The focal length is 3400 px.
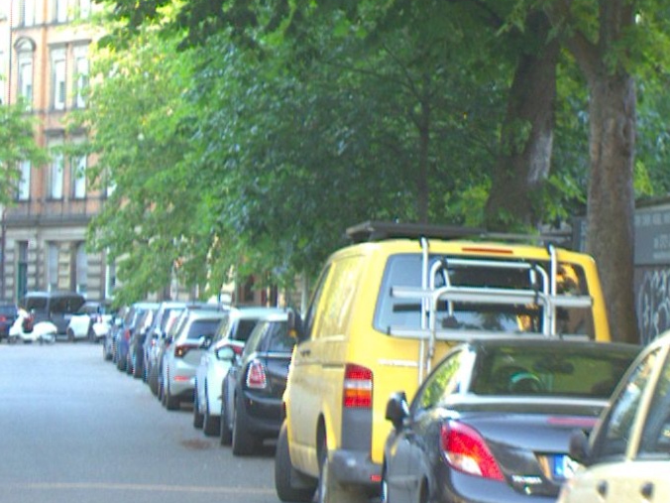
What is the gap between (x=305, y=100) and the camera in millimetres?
48138

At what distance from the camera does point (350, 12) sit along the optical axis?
148 ft

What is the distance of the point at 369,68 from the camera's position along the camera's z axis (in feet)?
164

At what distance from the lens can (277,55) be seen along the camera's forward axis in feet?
160

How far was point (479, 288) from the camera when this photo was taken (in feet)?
71.7

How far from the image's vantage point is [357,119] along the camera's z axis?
47.3 meters

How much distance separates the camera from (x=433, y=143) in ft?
161

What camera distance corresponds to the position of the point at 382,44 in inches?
1892
